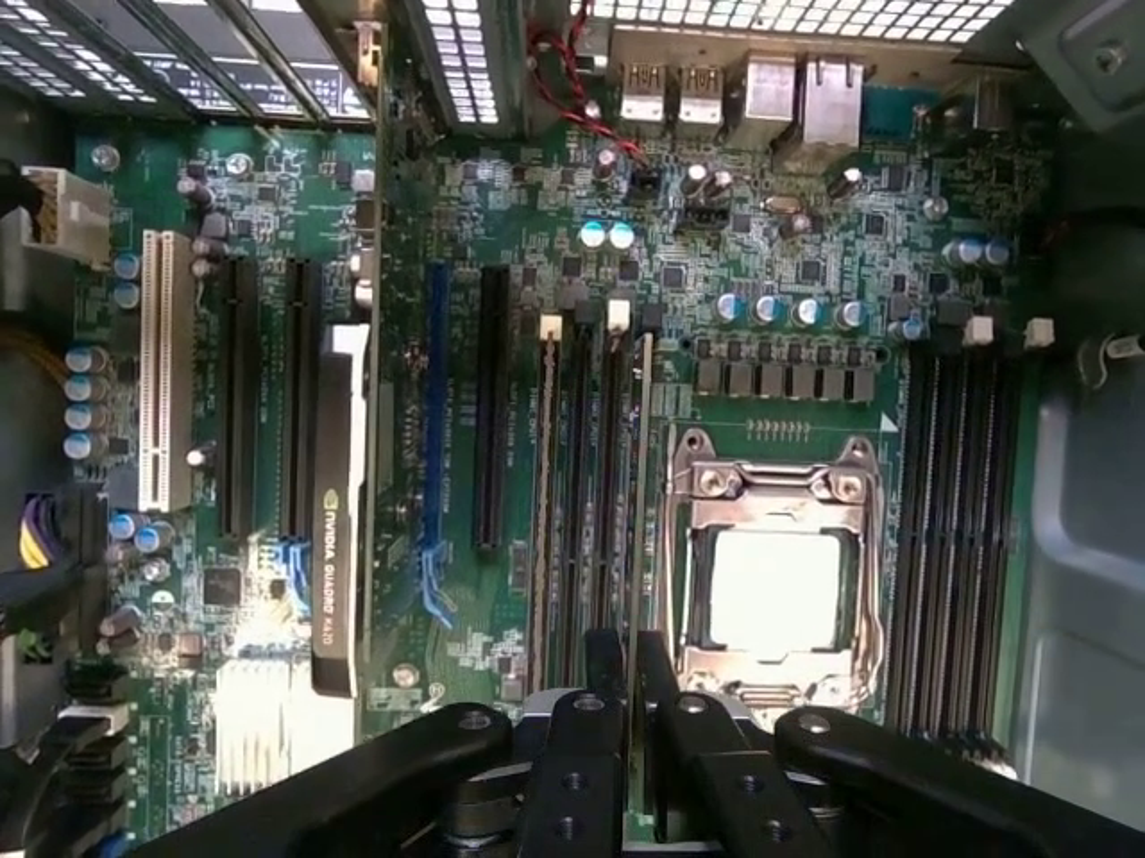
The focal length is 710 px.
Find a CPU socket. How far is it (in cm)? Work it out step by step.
Position in the image: (780, 630)
Edges: (684, 577), (879, 577)
Size in the image = 879 - 684 = 195 px
Actual size ≈ 6.7 cm
Distance = focal length × actual size / size in the image = 710 × 6.7 / 195 = 24.4 cm
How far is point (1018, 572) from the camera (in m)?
0.243
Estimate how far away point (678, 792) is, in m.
0.095
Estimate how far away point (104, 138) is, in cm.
22.2
